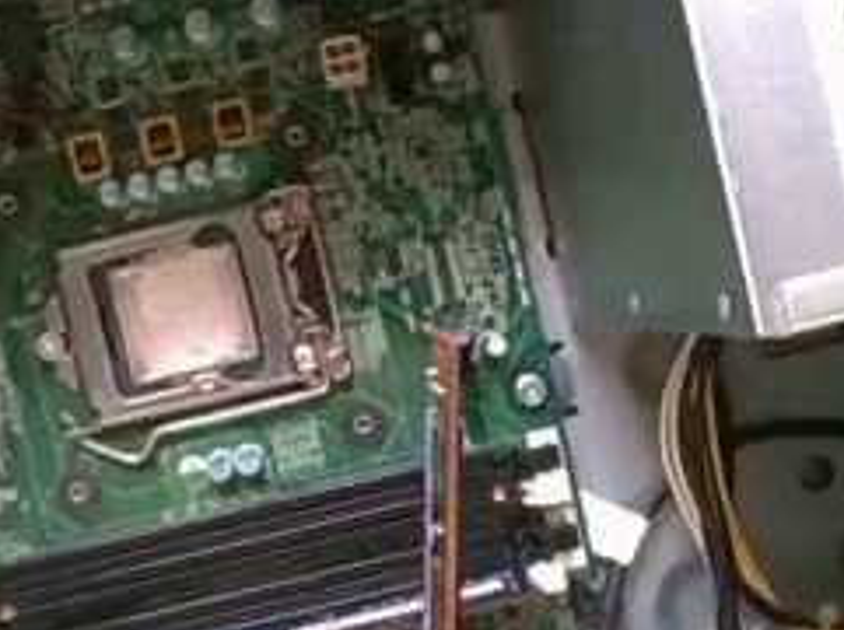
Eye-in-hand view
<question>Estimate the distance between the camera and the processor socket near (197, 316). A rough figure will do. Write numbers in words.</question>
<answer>Thirty-five centimetres.</answer>
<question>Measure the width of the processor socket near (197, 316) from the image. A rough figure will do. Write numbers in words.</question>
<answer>Five centimetres.</answer>
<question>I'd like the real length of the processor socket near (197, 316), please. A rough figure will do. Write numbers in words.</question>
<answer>Seven centimetres.</answer>
